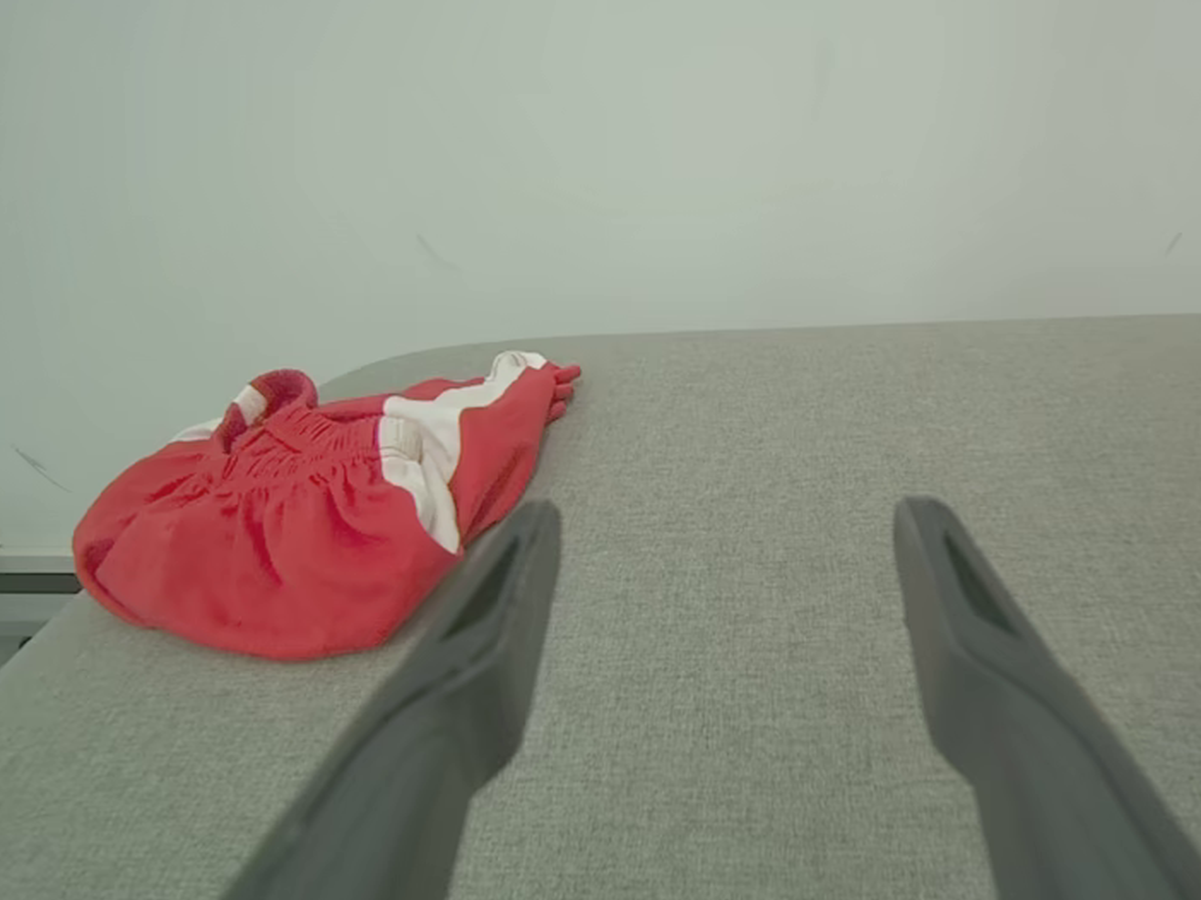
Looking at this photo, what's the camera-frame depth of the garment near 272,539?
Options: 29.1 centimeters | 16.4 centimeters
29.1 centimeters
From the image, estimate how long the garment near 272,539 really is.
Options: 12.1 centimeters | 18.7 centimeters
18.7 centimeters
